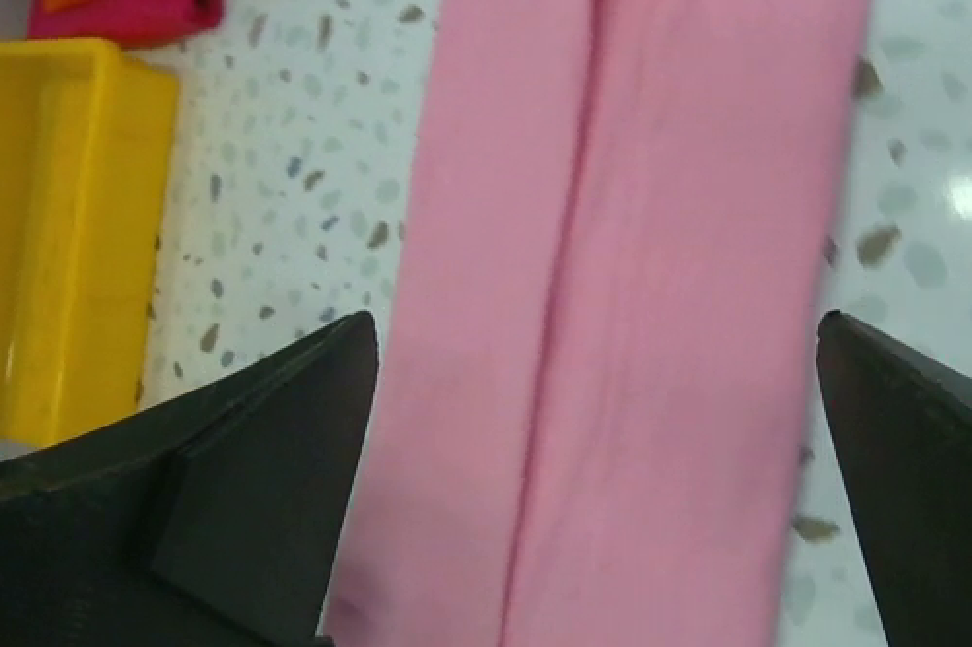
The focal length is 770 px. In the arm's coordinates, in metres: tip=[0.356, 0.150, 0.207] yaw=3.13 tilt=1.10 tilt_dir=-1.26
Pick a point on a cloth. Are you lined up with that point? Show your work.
Cloth: at (568, 529)
Where the gripper would land if lowered straight down: (852, 336)
Gap right in the image ≈ -0.142 m
Gap up in the image ≈ -0.096 m
Image right, in the arm's axes = (cos(yaw), sin(yaw)) = (cos(3.13), sin(3.13)) = (-1.000, 0.012)
Image up, in the arm's axes = (-sin(yaw), cos(yaw)) = (-0.012, -1.000)
Move = gap right × image right + gap up × image up = -0.142 × (-1.000, 0.012) + (-0.096) × (-0.012, -1.000) = (0.143, 0.094) m
Target = tip + move = (0.356, 0.150) + (0.143, 0.094) = (0.499, 0.244) m
Length of the move = √(0.143² + 0.094²) = 0.171 m
Lined up (within 0.02 m)? 0.171 ≥ 0.02, so no
